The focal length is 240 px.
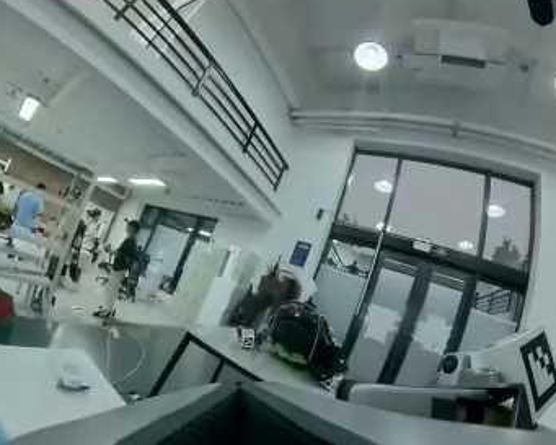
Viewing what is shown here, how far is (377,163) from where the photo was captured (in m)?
4.97

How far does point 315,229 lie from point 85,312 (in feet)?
13.24

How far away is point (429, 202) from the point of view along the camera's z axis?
4309mm

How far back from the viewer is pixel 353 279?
425.6 centimetres

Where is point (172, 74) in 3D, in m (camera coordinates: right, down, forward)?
(-1.054, -1.624, 2.348)

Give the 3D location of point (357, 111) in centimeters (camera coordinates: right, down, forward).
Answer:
(151.5, -208.3, 457.5)

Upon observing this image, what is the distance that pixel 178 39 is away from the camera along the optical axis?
2.57m

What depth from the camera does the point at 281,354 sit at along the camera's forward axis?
1.30 metres

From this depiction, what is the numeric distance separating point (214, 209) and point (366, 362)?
4.24 metres

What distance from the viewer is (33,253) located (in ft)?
6.35

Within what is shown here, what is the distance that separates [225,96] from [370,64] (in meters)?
2.36

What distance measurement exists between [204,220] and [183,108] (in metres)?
3.33

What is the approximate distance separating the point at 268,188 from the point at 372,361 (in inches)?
135.15

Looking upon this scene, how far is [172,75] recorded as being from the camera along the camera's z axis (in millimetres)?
2352

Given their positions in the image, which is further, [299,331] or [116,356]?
[116,356]

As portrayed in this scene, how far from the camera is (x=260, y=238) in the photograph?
486.7 centimetres

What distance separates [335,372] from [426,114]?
4.78 m

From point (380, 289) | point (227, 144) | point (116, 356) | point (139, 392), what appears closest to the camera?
point (139, 392)

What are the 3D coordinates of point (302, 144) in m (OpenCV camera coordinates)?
(0.546, -1.697, 5.424)

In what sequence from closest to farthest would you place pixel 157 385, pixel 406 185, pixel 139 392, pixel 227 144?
pixel 157 385 → pixel 139 392 → pixel 227 144 → pixel 406 185

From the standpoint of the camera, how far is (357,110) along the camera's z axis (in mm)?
4843

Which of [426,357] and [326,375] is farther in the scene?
[426,357]
